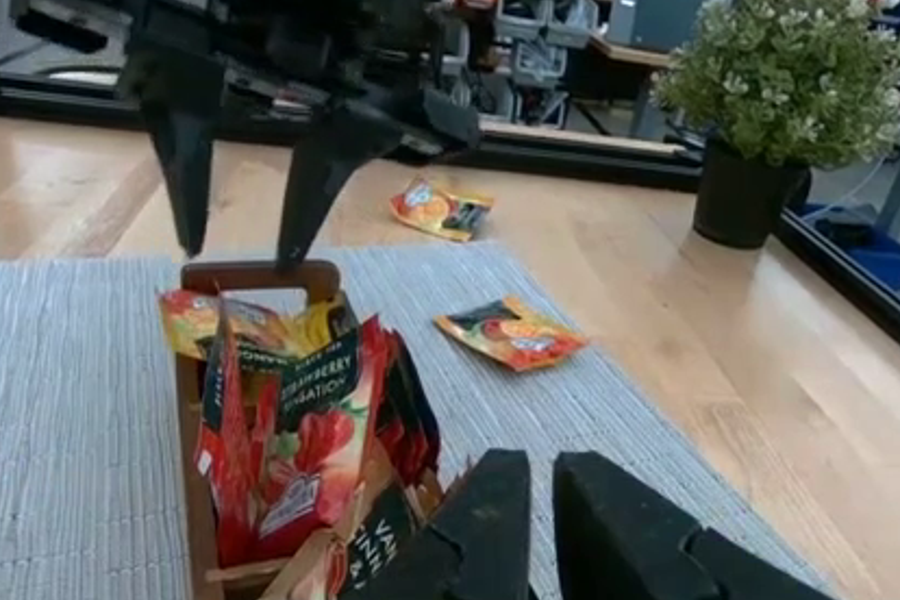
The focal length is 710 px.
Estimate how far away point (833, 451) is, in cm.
37.6
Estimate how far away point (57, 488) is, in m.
0.273
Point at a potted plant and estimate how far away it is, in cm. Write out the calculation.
Pixel: (788, 72)
Opposite edges: (708, 0), (834, 166)
Span in pixels = √((834 - 708)² + (166 - 0)²) = 208 px
Actual span ≈ 15.9 cm
Depth = focal length · actual span / span in pixels = 710 · 15.9 / 208 = 54.3 cm
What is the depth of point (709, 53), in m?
0.531
